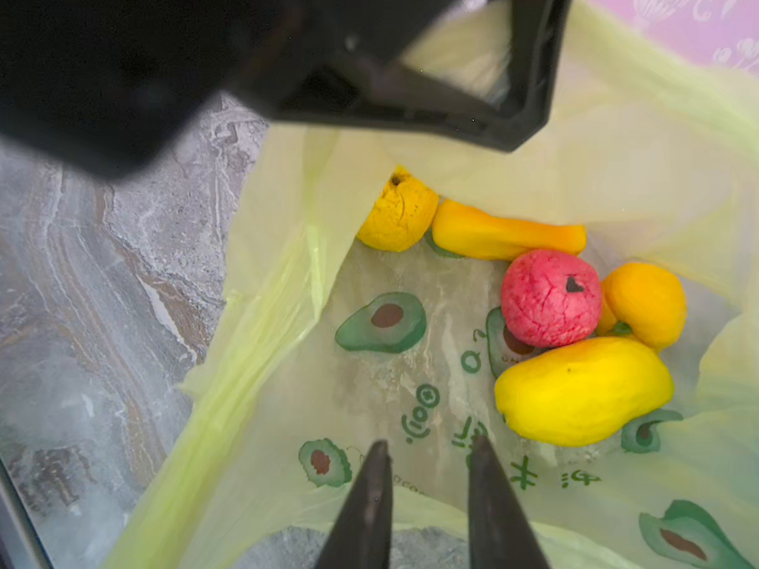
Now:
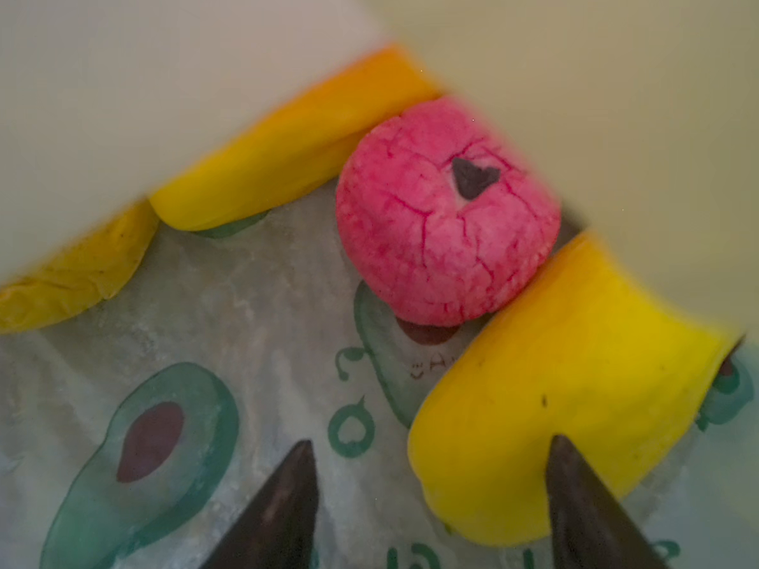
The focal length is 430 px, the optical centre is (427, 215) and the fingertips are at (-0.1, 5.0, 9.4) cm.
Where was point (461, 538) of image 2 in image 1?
[506, 428]
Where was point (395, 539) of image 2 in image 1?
[472, 414]
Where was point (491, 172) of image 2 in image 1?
[581, 288]
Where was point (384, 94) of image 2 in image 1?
[550, 240]
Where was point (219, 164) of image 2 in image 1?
[471, 227]
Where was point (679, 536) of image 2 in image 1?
[600, 475]
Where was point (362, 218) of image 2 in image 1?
[525, 276]
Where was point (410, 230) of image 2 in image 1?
[544, 288]
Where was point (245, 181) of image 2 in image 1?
[472, 240]
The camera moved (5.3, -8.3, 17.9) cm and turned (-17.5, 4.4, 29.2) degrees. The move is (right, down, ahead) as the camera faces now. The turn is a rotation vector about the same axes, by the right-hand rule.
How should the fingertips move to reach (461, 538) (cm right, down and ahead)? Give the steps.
Match in image 1: (506, 428)
Lens distortion: small
Without the rotation = (506, 428) rotated by (17.5, -4.4, -29.2) degrees = (522, 235)
Disparity in y = 235 - 538 = -303 px
Pixels from centre = 235 - 215 = 20 px
Depth = (focal length · move down - pixels from centre · move ahead) / disparity = (430 · (-8.3) - 20 · 17.9) / (-303) = (-3569 - 358) / (-303) = -3927 / (-303) = 13.0 cm
Right of the camera ≈ 1.0 cm
Down from the camera ≈ 9.2 cm
From the fingertips = (right, down, depth) - fingertips = (1.0, 9.2, 13.0) - (-0.1, 5.0, 9.4) = (1.1, 4.2, 3.6) cm
Is that point where the fingertips would close? no
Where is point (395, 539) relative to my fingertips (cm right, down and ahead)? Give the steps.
Match in image 1: (472, 414)
Lens distortion: small
Without the rotation = (472, 414) rotated by (17.5, -4.4, -29.2) degrees = (490, 240)
Disparity in y = 240 - 539 = -299 px
Pixels from centre = 240 - 215 = 25 px
Depth = (focal length · move down - pixels from centre · move ahead) / disparity = (430 · (-8.3) - 25 · 17.9) / (-299) = (-3569 - 447.5) / (-299) = -4016.5 / (-299) = 13.4 cm
Right of the camera ≈ -1.0 cm
Down from the camera ≈ 9.5 cm
From the fingertips = (right, down, depth) - fingertips = (-1.0, 9.5, 13.4) - (-0.1, 5.0, 9.4) = (-0.9, 4.5, 4.0) cm
Is that point where the fingertips would close? no
